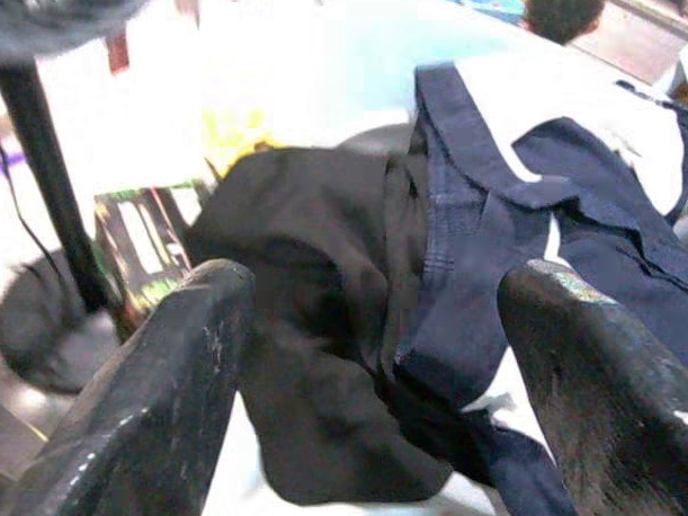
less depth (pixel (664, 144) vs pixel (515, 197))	Pixel (515, 197)
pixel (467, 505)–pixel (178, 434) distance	21 cm
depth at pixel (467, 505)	22 cm
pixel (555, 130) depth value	33 cm
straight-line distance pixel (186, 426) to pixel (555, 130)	34 cm
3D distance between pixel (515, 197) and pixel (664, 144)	23 cm
